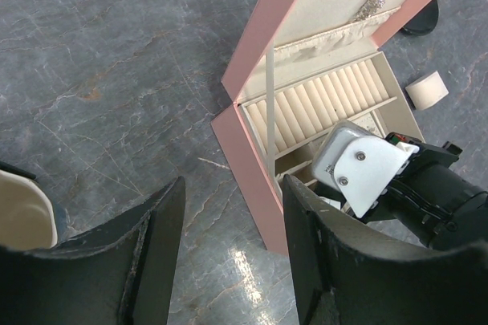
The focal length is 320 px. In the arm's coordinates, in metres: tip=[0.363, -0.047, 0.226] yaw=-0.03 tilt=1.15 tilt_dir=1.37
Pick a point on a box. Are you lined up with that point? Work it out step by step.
Box: at (307, 69)
Where the gripper would land if it went straight down: (166, 203)
Error right in the image ≈ 0.139 m
Error up in the image ≈ 0.148 m
Image right, in the arm's axes = (cos(yaw), sin(yaw)) = (cos(-0.03), sin(-0.03)) = (1.000, -0.030)
Image up, in the arm's axes = (-sin(yaw), cos(yaw)) = (0.030, 1.000)
Move = error right · image right + error up · image up = 0.139 · (1.000, -0.030) + 0.148 · (0.030, 1.000) = (0.143, 0.144) m
Goal = tip + move = (0.363, -0.047) + (0.143, 0.144) = (0.506, 0.097) m
Length of the move = √(0.143² + 0.144²) = 0.203 m
Lined up (within 0.02 m)? 0.203 ≥ 0.02, so no
